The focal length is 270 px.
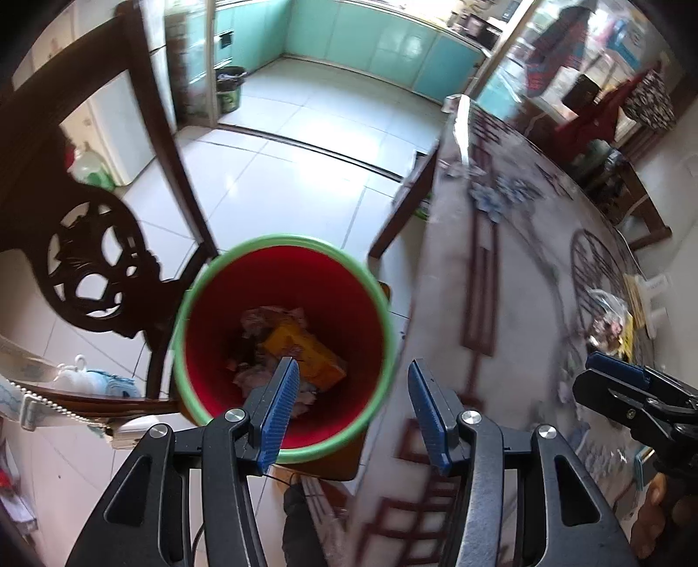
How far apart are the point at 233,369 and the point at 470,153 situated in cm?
51.5

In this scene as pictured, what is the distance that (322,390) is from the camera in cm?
43.5

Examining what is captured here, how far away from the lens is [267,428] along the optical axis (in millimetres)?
74

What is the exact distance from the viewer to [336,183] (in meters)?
1.250

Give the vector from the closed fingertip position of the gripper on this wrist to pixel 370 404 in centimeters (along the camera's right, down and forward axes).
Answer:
(2.1, 7.6, 12.5)

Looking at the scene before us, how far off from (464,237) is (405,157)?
1427mm

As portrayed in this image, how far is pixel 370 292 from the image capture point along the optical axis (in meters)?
0.305

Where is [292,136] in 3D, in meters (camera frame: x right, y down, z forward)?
(-0.325, -0.905, 1.325)

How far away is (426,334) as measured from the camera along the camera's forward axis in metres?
0.237

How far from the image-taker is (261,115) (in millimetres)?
1352

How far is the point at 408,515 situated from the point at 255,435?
17.8 cm

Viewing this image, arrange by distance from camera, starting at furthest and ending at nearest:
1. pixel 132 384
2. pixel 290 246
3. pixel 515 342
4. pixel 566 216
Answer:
1. pixel 566 216
2. pixel 132 384
3. pixel 290 246
4. pixel 515 342

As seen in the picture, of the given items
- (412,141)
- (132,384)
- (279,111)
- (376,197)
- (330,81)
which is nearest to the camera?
(132,384)

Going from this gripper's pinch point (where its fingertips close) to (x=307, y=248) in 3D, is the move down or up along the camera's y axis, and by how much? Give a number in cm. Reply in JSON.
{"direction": "up", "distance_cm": 8.9}

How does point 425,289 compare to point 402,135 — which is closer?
point 425,289

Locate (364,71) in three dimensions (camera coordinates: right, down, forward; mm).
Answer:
(131, -2055, 1850)

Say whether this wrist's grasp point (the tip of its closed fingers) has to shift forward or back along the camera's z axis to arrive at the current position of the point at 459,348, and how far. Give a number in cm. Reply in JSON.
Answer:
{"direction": "forward", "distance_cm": 9.3}

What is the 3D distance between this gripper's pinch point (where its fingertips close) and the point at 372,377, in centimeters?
18.7

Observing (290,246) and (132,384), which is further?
(132,384)

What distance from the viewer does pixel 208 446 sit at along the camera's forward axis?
2.37 inches

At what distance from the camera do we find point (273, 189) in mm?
1151

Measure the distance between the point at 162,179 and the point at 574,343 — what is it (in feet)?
5.278

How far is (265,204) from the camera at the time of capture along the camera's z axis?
1111 millimetres

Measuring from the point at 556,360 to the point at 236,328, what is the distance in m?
0.474

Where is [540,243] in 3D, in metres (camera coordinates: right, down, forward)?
(0.283, -0.076, 0.322)

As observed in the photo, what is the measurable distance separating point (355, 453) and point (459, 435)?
0.453 m

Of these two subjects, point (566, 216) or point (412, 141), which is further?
point (412, 141)
